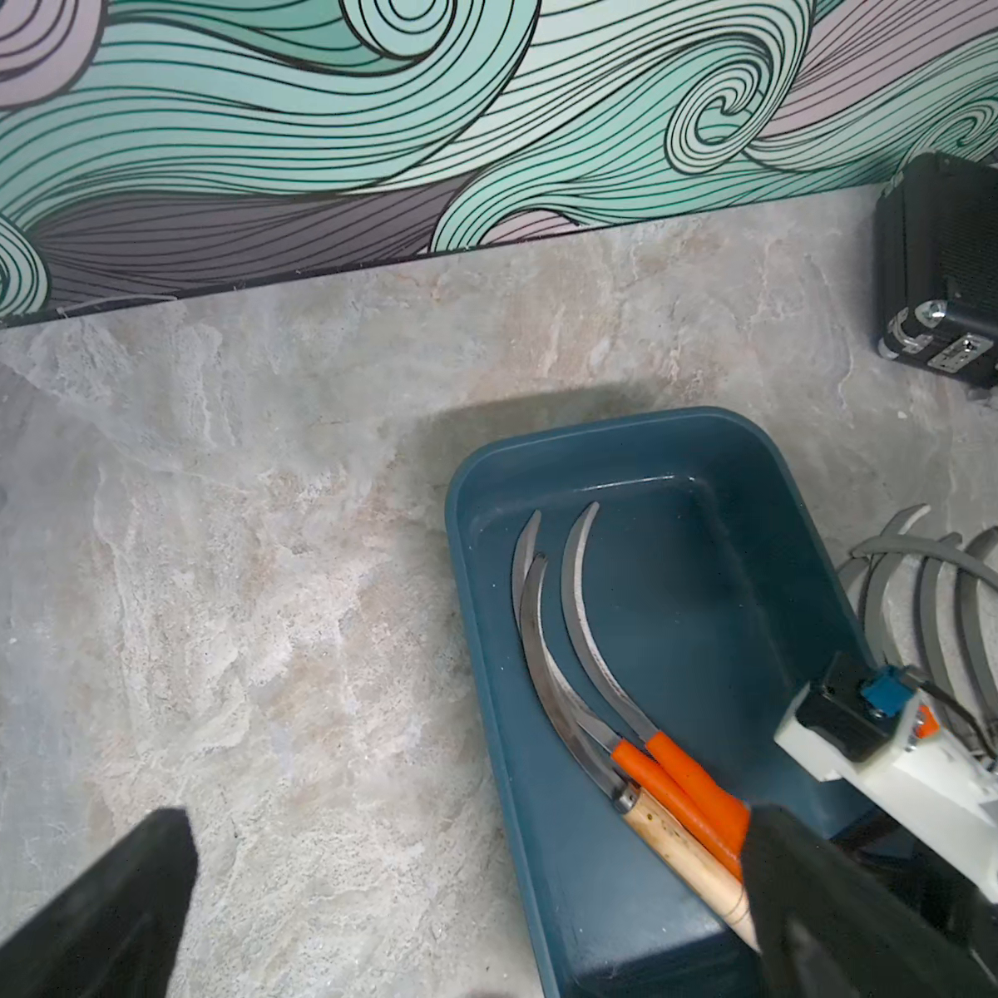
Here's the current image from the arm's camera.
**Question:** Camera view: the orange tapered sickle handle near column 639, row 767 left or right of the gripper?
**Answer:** right

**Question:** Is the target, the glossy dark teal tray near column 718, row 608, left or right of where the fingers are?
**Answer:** right

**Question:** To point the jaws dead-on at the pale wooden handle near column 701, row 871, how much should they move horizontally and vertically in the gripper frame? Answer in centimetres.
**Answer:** 14.5 right and 25.8 down

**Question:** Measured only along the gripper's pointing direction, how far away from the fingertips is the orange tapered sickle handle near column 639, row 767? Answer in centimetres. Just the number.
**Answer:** 19.4

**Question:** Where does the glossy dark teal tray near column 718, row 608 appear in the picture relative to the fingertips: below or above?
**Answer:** above

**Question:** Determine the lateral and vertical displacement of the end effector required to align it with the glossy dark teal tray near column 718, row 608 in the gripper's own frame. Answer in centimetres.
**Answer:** 18.7 right and 16.5 down

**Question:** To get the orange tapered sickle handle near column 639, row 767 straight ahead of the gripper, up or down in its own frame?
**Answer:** down

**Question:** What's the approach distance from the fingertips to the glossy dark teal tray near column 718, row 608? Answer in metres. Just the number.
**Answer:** 0.279

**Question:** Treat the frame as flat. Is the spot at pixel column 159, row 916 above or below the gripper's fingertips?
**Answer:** below

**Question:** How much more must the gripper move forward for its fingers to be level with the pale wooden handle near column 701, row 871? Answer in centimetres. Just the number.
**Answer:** 15.1

